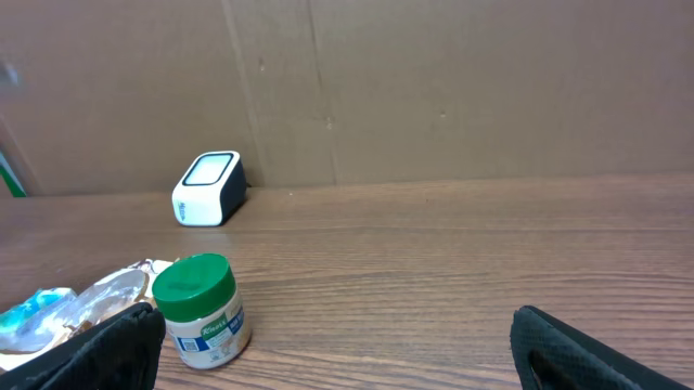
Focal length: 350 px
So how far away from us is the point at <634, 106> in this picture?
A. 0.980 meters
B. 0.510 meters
B.
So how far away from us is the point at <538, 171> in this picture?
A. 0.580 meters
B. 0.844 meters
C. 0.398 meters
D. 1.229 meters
A.
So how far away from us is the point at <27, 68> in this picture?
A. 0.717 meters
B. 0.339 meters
A.
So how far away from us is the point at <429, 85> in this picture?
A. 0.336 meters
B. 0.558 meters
B.
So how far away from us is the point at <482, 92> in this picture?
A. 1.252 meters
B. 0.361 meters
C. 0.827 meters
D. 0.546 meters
D.
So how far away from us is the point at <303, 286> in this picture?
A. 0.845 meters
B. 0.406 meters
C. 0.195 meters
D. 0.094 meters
B.
